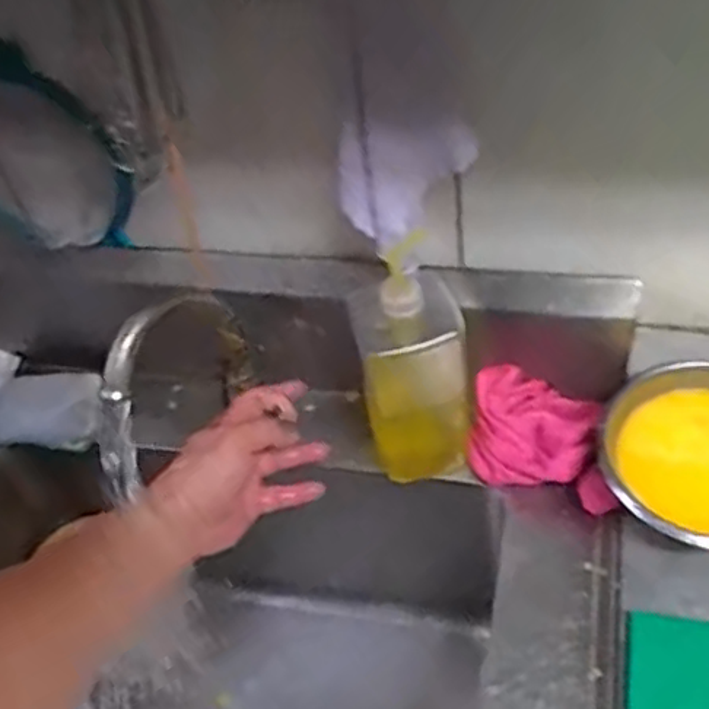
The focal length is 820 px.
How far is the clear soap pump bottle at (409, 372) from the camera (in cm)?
67.8
